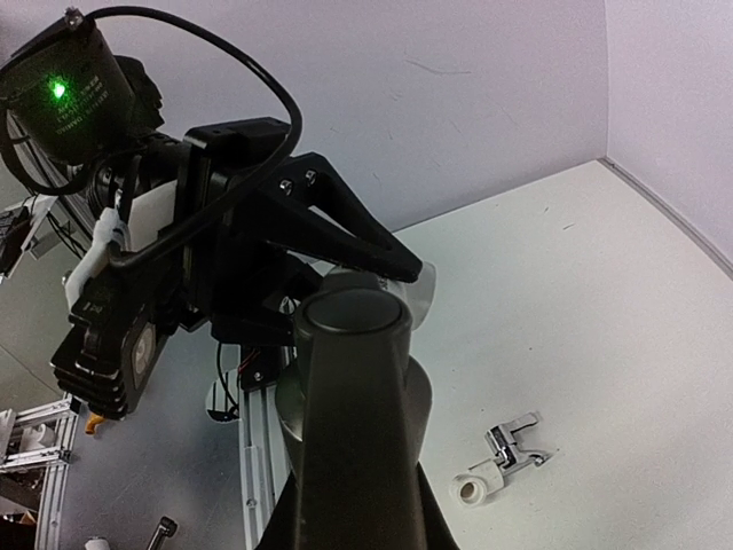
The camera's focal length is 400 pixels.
Q: Which is further into the scene, point x=203, y=354 or point x=624, y=376? Reply in plain English.
A: Point x=203, y=354, by depth.
Q: For this image, determine the depth of point x=452, y=188. (in mm) Reply in plain English.
A: It's 743 mm away.
Q: Camera distance of point x=644, y=112, in mm? Reply in plain English.
A: That's 567 mm.
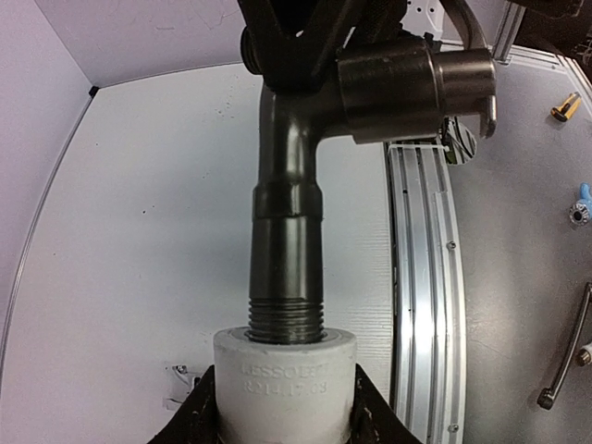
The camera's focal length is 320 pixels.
Q: Which is further into the scene, point x=66, y=45 or point x=390, y=108? Reply in plain English.
A: Point x=66, y=45, by depth.
Q: For this image, determine the depth of point x=542, y=89. (in mm) Reply in plain English.
A: It's 496 mm away.
Q: Camera distance of point x=233, y=265, in mm? Reply in plain English.
A: That's 439 mm.
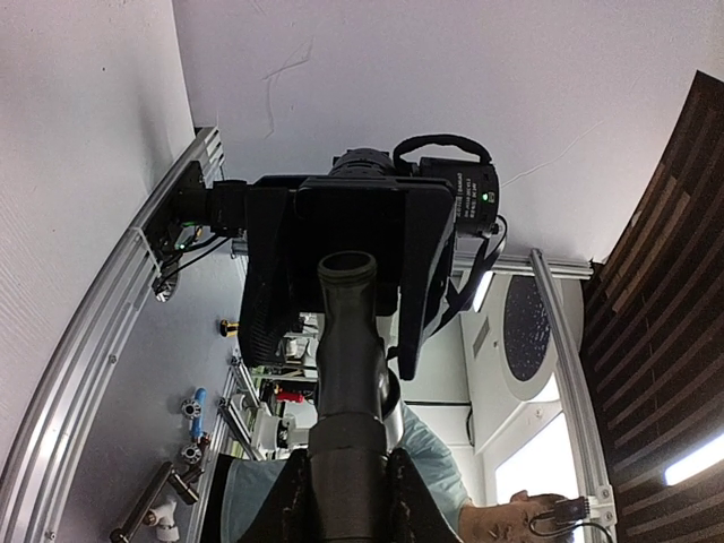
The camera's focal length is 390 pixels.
Q: Which is further into the scene, point x=204, y=307 or point x=428, y=84? Reply in plain English.
A: Point x=204, y=307, by depth.
Q: For this image, determine the depth of point x=105, y=74. (in mm) Reply in plain English.
A: It's 371 mm away.
Q: Camera distance of point x=497, y=377, in mm? Reply in plain English.
A: That's 4314 mm.
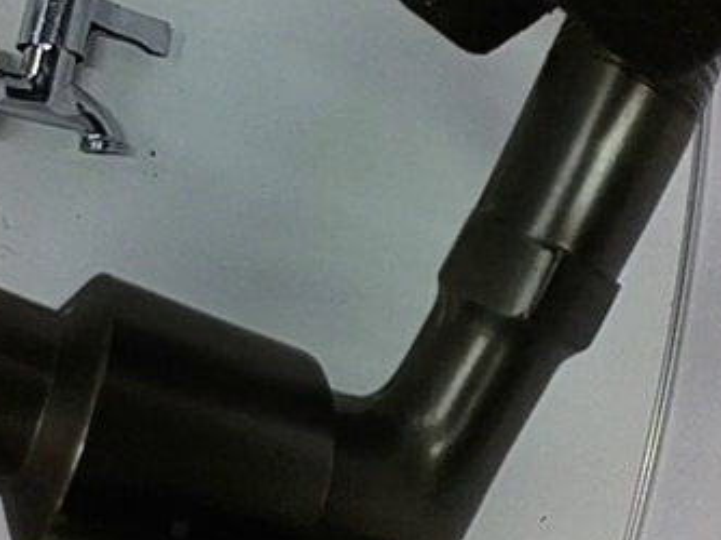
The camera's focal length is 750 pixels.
Q: Which is further into the scene, point x=229, y=238 or point x=348, y=448? Reply in plain English.
A: Point x=229, y=238, by depth.
Q: For this image, determine the depth of point x=169, y=59. (in mm) Reply in plain English.
A: It's 320 mm away.
Q: Camera distance of point x=555, y=124, in mm? Reply in plain English.
A: That's 78 mm.
